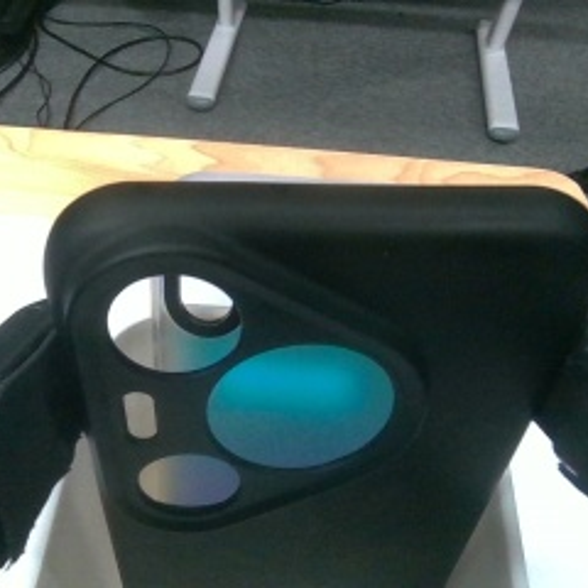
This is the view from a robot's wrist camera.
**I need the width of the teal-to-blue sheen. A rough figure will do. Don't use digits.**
Three centimetres

